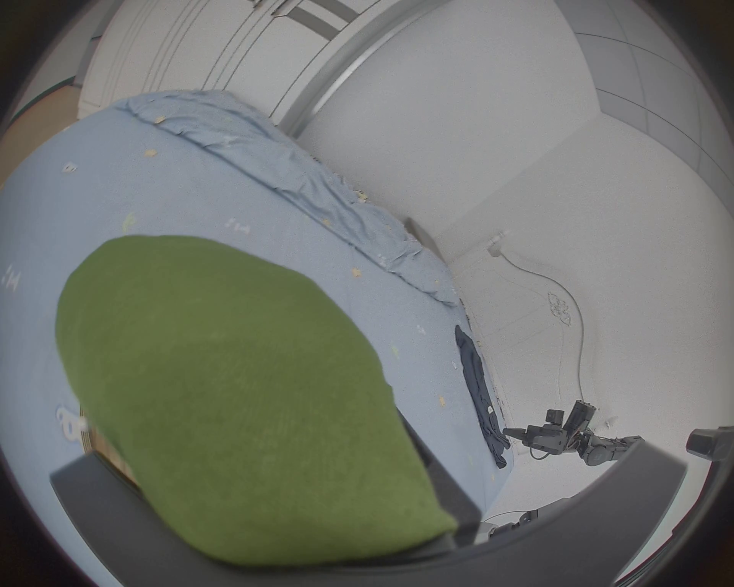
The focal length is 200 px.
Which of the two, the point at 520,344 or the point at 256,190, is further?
the point at 520,344

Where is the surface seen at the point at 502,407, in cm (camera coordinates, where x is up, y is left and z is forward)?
(-65.4, -78.1, 89.7)

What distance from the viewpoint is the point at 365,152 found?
127.6cm

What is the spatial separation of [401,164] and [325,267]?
1342mm

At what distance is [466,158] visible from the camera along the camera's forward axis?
4.352 ft

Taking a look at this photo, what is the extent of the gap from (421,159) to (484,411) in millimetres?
1681

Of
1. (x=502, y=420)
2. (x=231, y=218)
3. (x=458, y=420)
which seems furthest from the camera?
(x=502, y=420)

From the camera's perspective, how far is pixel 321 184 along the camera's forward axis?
1.919ft

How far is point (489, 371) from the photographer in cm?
104.1

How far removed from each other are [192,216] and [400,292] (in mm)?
633

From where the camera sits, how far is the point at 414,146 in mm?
1260

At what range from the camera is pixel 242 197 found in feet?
1.284

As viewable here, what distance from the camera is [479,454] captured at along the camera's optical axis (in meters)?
0.514

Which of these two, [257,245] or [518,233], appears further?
[518,233]

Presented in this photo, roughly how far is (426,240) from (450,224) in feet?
1.413

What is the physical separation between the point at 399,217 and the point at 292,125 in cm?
113.3

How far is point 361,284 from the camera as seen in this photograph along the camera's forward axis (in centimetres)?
55.2

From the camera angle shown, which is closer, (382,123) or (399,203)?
(382,123)

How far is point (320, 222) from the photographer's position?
0.566 m

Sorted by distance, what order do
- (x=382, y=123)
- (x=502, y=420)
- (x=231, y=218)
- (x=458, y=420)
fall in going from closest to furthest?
(x=231, y=218) → (x=458, y=420) → (x=502, y=420) → (x=382, y=123)

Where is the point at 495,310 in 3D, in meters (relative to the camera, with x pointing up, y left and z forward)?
(-0.110, -0.851, 1.167)

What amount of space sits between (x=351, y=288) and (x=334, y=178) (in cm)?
61.0

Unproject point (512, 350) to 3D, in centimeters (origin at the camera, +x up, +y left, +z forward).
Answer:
(-34.2, -87.1, 99.3)
